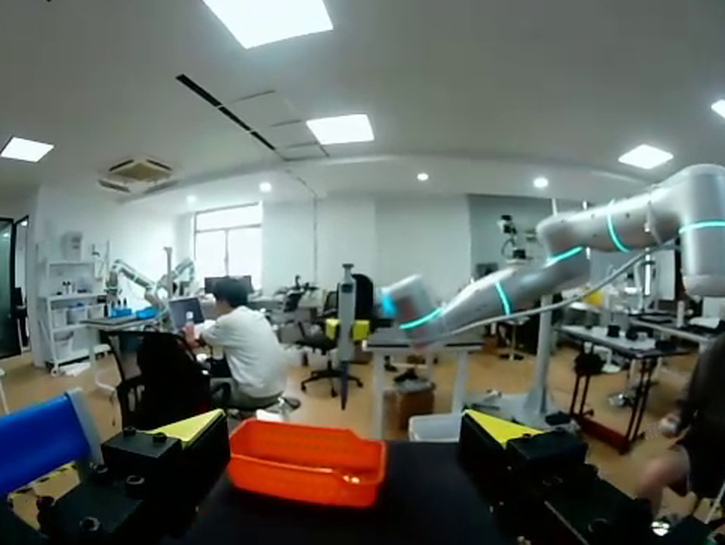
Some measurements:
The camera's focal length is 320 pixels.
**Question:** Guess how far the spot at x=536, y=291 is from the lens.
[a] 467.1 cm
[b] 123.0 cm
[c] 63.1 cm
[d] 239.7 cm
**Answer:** c

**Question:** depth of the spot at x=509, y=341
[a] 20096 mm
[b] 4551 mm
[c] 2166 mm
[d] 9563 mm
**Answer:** b

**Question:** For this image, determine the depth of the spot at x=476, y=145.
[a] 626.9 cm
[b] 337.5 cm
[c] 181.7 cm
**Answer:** b

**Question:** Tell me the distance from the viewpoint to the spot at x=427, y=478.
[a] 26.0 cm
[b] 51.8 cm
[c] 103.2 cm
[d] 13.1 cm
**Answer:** b

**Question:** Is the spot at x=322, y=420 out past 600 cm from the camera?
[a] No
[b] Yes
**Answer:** a

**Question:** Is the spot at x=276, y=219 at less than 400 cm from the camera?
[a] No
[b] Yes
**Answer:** a

